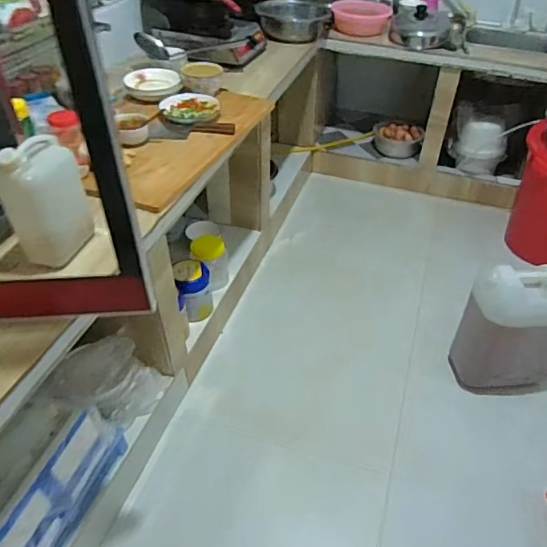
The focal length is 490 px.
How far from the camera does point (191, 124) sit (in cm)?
143.0

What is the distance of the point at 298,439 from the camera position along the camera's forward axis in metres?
1.469

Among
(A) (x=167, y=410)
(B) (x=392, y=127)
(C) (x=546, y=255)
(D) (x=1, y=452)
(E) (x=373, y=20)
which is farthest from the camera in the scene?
(B) (x=392, y=127)

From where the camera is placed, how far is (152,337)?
4.424ft

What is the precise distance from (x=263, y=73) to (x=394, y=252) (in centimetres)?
95.4

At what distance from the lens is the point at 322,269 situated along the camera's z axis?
2285mm

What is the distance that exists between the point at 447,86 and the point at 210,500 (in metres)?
1.871

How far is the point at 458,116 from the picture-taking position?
230.5cm

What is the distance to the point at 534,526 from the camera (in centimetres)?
124.0

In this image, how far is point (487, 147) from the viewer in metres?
2.320

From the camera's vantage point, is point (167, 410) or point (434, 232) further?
point (434, 232)

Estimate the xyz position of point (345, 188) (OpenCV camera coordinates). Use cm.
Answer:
(33.1, -38.0, 226.2)

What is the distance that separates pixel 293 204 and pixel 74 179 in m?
1.346

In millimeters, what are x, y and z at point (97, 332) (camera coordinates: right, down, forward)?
(-446, 154, 1293)

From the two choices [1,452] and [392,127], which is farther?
[392,127]

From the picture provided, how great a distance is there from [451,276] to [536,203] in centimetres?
50.6

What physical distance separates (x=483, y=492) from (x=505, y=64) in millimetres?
1674

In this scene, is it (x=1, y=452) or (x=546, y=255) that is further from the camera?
(x=546, y=255)

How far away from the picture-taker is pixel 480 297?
1.412m

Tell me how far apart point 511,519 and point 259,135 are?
1.425m

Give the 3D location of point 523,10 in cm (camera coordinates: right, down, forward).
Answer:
(113.2, -118.1, 223.8)

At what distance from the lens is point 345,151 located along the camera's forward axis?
2.543m

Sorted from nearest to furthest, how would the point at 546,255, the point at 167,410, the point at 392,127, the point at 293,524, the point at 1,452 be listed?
the point at 1,452, the point at 293,524, the point at 167,410, the point at 546,255, the point at 392,127
